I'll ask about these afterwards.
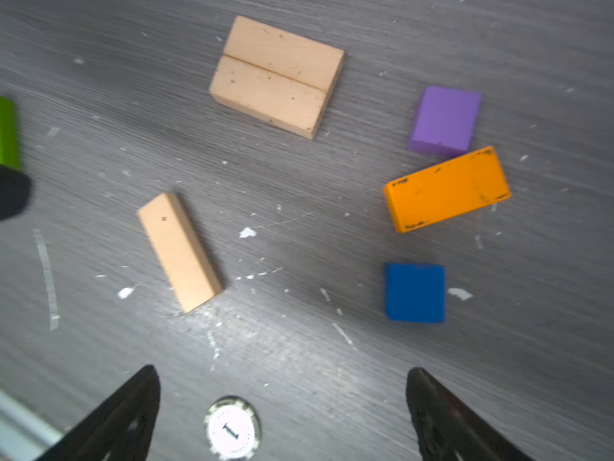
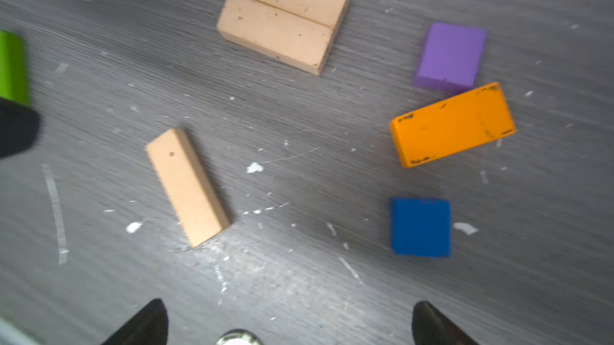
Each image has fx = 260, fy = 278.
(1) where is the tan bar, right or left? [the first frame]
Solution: left
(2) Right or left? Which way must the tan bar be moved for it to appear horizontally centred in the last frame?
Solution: right
